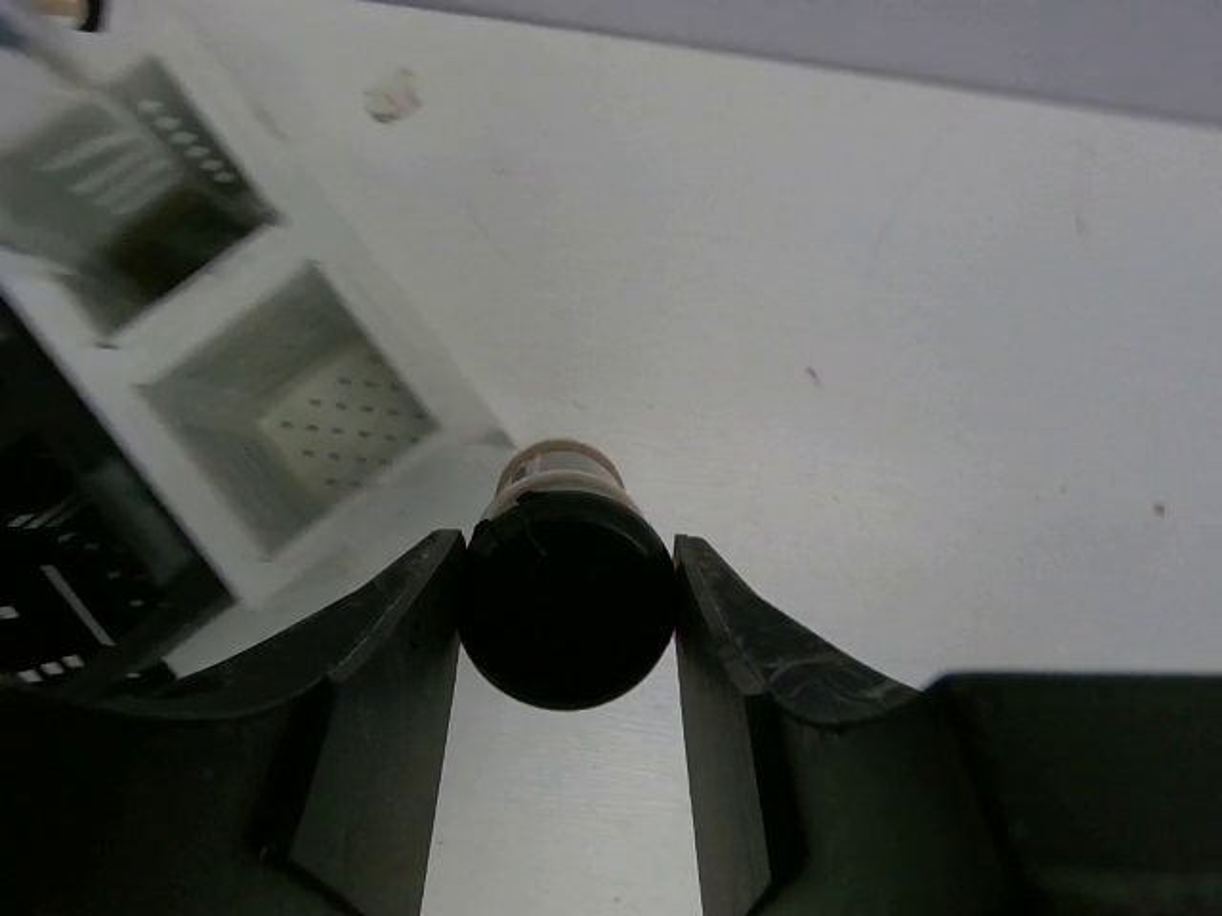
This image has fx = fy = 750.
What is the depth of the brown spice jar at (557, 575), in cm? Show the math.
True span ≈ 4.0 cm
Edges: (473, 535), (673, 631)
Apparent span = √((673 - 473)² + (631 - 535)²) = 222 px
Depth = focal length · true span / apparent span = 750 · 4.0 / 222 = 13.5 cm
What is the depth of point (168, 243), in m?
0.283
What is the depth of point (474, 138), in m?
0.398
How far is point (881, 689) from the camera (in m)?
0.073
